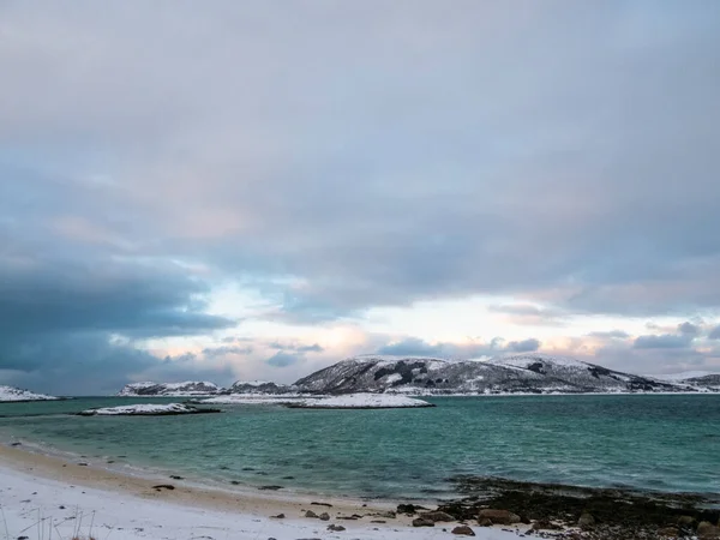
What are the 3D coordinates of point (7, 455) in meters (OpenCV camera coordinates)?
(-25.44, 13.39, 35.97)

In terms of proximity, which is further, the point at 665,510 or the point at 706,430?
the point at 706,430

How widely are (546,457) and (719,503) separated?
1482 centimetres

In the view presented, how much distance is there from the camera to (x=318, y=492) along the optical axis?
25.6 meters

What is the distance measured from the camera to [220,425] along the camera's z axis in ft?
242

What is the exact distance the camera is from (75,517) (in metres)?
15.2

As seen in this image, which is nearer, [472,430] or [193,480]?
[193,480]

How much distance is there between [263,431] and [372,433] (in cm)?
1442

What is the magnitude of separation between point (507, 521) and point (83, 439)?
160 ft

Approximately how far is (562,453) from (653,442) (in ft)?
46.9

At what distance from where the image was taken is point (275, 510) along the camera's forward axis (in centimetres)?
2055

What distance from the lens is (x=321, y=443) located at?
49156 millimetres

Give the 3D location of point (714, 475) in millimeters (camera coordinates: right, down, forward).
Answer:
(21683, 12584, 30453)

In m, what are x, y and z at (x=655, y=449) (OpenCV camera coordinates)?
(25.19, 15.28, 42.41)

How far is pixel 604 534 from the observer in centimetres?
1700

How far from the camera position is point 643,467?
33.3 metres

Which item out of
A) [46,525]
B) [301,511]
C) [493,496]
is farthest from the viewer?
[493,496]

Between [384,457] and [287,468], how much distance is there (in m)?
8.25

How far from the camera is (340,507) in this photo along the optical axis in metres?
21.8

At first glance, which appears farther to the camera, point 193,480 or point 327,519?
point 193,480

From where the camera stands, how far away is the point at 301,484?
28.0 metres

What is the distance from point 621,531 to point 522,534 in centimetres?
394

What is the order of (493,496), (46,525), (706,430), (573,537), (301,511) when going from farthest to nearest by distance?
(706,430), (493,496), (301,511), (573,537), (46,525)
